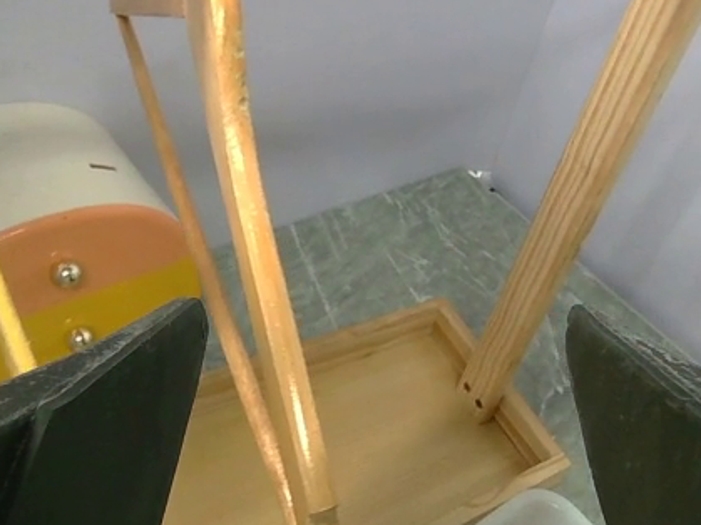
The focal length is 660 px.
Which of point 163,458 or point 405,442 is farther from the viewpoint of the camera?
point 405,442

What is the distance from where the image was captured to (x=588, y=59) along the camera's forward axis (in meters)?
0.861

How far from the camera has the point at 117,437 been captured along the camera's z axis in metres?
0.110

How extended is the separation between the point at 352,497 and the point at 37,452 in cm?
57.3

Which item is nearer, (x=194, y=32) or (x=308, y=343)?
(x=194, y=32)

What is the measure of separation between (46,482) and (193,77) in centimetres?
62.5

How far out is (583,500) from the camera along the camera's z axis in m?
0.661

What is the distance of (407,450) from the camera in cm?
66.7

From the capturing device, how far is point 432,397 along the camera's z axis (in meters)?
0.718

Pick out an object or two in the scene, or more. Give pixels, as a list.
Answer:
- bare wooden hanger (240, 151)

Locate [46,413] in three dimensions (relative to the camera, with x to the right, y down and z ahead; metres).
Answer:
(-0.040, 0.020, 0.090)

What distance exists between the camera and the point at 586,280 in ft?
2.974

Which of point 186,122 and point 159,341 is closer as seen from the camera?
point 159,341

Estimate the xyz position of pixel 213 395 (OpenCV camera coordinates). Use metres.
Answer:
(-0.133, 0.129, 0.653)

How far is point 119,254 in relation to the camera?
0.528m

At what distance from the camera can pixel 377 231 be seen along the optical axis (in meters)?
0.908

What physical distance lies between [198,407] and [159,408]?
0.547 metres

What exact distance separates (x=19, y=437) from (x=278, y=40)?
25.97 inches
